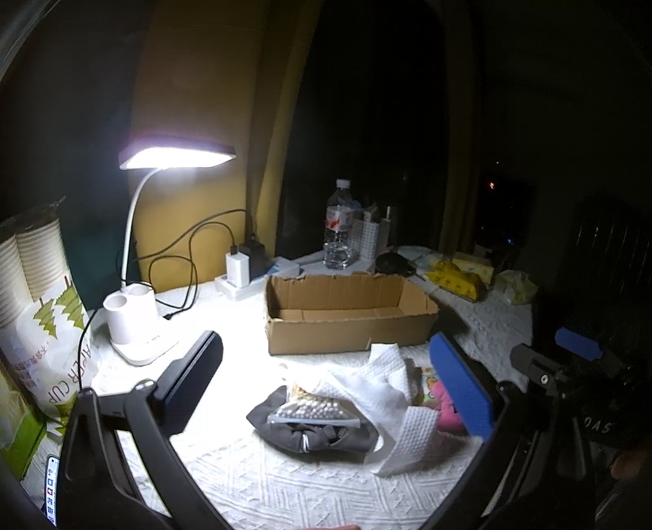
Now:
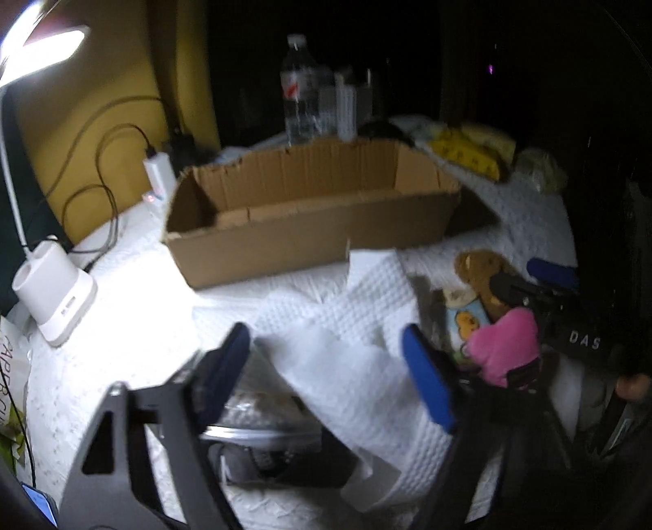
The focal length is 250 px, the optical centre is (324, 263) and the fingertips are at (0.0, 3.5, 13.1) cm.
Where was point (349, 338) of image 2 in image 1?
[372, 381]
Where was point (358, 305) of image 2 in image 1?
[377, 367]
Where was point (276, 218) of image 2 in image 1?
[329, 322]
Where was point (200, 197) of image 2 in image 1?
[273, 295]
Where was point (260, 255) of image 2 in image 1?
[317, 341]
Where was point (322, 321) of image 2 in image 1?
[358, 374]
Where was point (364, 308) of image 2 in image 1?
[380, 369]
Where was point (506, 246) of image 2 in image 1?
[470, 346]
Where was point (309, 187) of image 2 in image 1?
[344, 302]
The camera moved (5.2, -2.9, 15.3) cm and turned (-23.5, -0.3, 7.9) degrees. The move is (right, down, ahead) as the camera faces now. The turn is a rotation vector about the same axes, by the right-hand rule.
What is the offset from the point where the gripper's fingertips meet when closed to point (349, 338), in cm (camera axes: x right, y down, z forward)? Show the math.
In image 1: (372, 381)
Lens distortion: too large to triangulate
Depth by eye ≈ 13.3 cm
Right of the camera ≈ 1.3 cm
Down from the camera ≈ 4.2 cm
From the fingertips = (right, down, depth) - fingertips = (1.3, 4.2, 13.3) - (0.0, 3.5, 13.1) = (1.3, 0.7, 0.2) cm
Between the fingers? yes
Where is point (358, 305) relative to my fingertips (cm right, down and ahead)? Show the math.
In image 1: (377, 367)
Lens distortion: too large to triangulate
Depth by eye ≈ 14.5 cm
Right of the camera = (x - centre x) × depth / focal length = (358 - 324) × 14.5 / 250 = 2.0 cm
Down from the camera = (y - centre y) × depth / focal length = (305 - 263) × 14.5 / 250 = 2.4 cm
From the fingertips = (right, down, depth) - fingertips = (2.0, 2.4, 14.5) - (0.0, 3.5, 13.1) = (2.0, -1.1, 1.4) cm
Between the fingers? no
